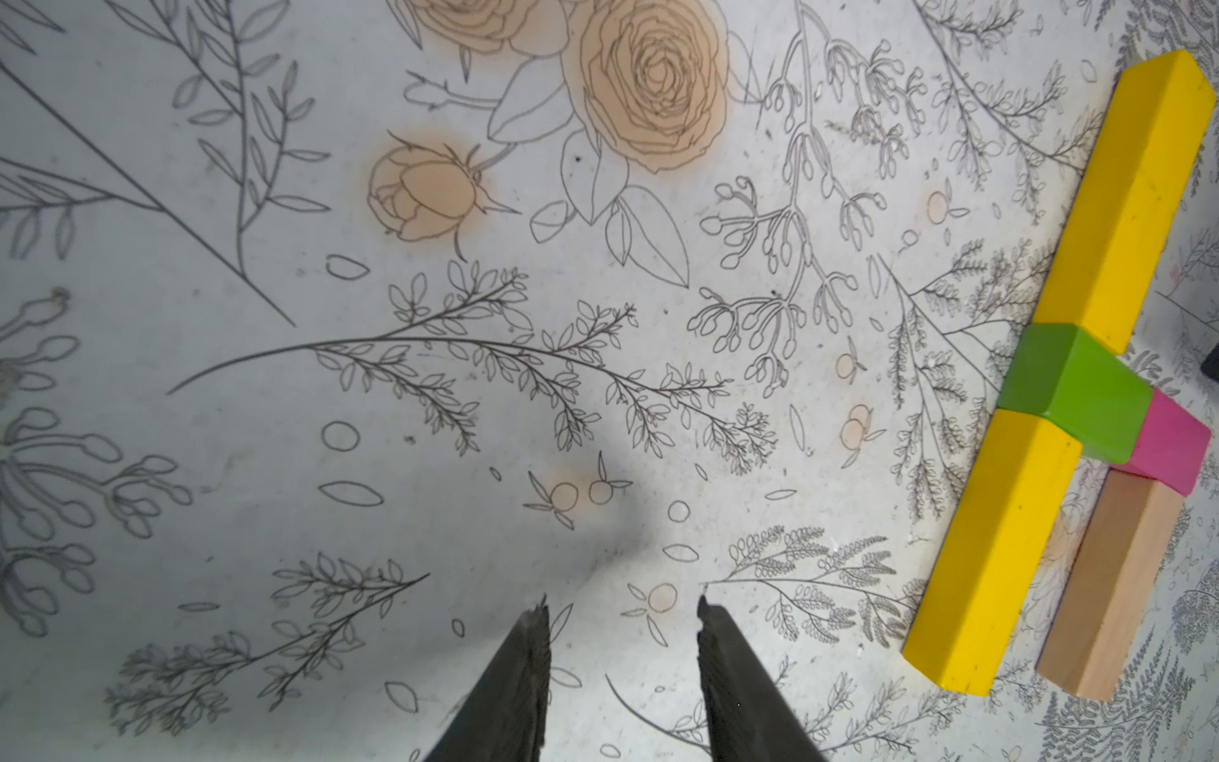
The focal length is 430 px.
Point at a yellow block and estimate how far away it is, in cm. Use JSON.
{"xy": [1030, 453], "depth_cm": 14.0}
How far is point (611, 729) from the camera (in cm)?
11.4
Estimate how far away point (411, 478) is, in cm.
8.9
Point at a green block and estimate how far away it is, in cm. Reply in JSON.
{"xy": [1068, 382], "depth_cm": 14.1}
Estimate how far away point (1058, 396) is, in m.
0.140
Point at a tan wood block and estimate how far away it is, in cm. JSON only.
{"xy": [1094, 662], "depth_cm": 17.6}
